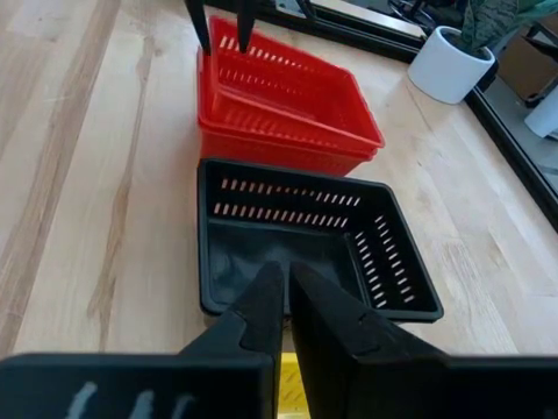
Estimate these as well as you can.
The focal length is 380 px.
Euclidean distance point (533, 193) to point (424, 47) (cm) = 26
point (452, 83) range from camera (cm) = 57
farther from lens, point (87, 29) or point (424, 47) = point (424, 47)
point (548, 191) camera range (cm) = 49
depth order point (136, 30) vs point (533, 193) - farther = point (533, 193)
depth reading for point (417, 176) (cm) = 44
